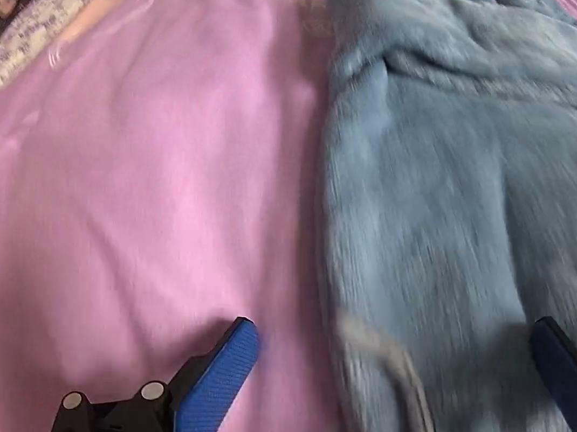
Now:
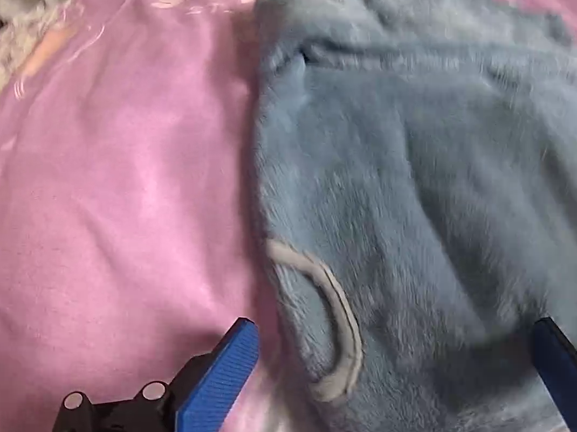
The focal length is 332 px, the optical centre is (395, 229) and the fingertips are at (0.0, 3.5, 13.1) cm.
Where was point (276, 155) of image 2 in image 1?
[351, 193]
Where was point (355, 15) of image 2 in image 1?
[446, 23]
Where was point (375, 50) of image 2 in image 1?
[471, 68]
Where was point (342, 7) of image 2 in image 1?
[430, 11]
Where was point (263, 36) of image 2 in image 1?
[337, 32]
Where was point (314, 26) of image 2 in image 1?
[402, 28]
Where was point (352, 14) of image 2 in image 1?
[442, 20]
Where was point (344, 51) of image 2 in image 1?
[435, 65]
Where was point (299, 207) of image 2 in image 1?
[378, 266]
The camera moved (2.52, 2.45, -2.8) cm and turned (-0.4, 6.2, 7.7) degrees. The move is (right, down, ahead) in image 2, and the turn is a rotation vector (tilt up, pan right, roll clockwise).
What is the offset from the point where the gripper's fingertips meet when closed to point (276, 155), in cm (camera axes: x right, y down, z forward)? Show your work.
Match in image 1: (351, 193)
Lens distortion: too large to triangulate
Estimated depth: about 15.3 cm
Right of the camera: about -5.8 cm
Down from the camera: about -3.7 cm
From the fingertips = (right, down, depth) - fingertips = (-5.8, -3.7, 15.3) - (0.0, 3.5, 13.1) = (-5.8, -7.2, 2.2) cm
Would closing now pinch that exact spot? no
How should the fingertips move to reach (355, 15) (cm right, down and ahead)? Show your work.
Match in image 1: (446, 23)
Lens distortion: too large to triangulate
Estimated depth: about 21.4 cm
Right of the camera: about -3.0 cm
Down from the camera: about -16.3 cm
From the fingertips = (right, down, depth) - fingertips = (-3.0, -16.3, 21.4) - (0.0, 3.5, 13.1) = (-3.0, -19.8, 8.3) cm
Would closing now pinch that exact spot? no
